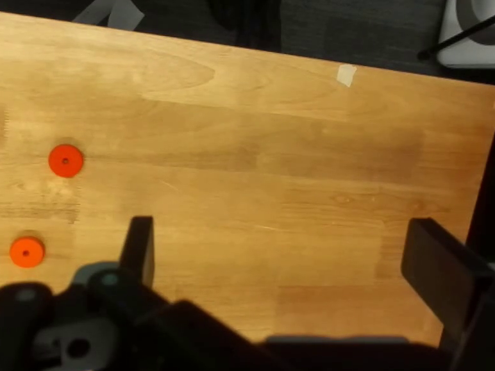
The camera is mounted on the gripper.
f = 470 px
The width across the small round orange-red disk at (64,156) works out to 3.8cm.
From the look of it, the small round orange-red disk at (64,156) is 51.8cm from the camera.
The real-world distance between the small round orange-red disk at (64,156) and the orange disk at (27,249) is approximately 11.2cm.
